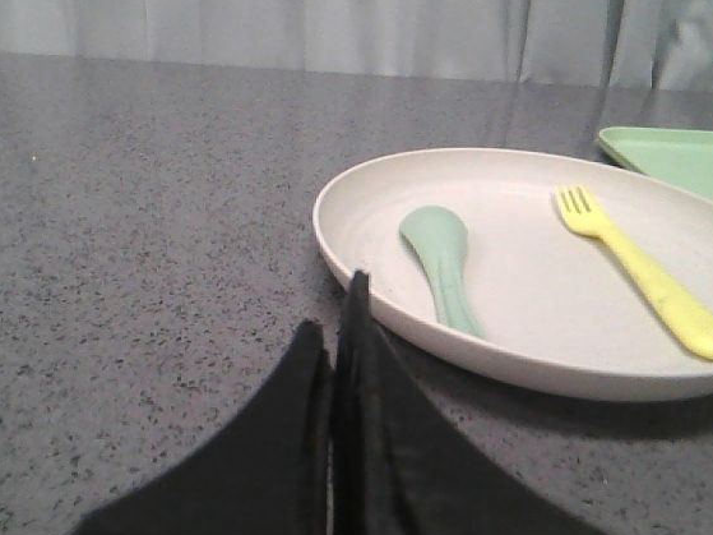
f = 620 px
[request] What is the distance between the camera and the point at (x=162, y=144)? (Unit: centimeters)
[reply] 47.0 cm
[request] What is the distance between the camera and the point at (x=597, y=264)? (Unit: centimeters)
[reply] 33.4 cm
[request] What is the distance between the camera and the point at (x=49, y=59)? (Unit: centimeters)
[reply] 70.3 cm
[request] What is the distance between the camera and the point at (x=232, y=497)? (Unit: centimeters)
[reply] 6.4 cm
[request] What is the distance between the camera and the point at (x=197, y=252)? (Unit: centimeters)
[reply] 32.4 cm
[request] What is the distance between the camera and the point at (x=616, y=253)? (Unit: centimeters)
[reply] 32.9 cm
